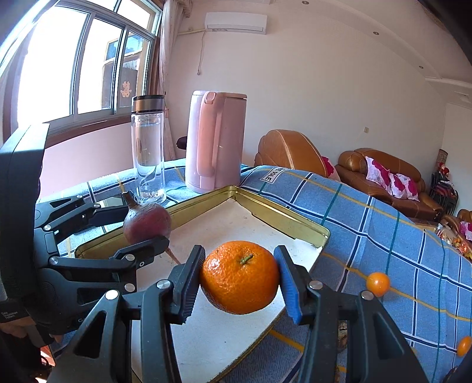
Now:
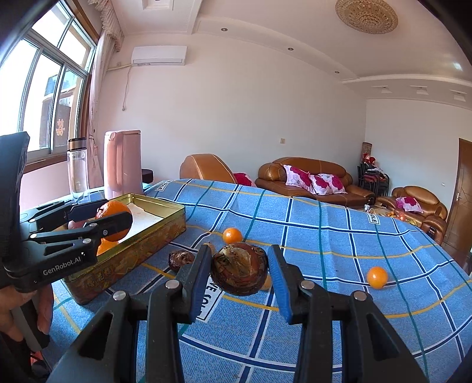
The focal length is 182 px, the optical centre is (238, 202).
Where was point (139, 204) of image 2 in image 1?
[243, 202]
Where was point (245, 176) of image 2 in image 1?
[328, 162]
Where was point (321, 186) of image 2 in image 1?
[398, 189]
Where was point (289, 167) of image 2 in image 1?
[371, 160]
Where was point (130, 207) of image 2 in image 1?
[230, 206]
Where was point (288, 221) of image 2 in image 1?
[420, 262]
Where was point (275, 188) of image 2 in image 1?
[355, 181]
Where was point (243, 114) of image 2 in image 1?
[329, 94]
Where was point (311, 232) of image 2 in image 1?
[434, 280]
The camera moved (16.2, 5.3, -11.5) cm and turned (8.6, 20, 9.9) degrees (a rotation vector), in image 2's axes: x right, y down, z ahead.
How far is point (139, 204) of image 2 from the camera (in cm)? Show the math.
Match in image 1: (243, 202)
Lens distortion: too large to triangulate
Estimated depth ≈ 42.6 cm
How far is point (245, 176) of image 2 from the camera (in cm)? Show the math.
Match in image 1: (328, 162)
Lens distortion: too large to triangulate
Estimated depth ≈ 219.0 cm
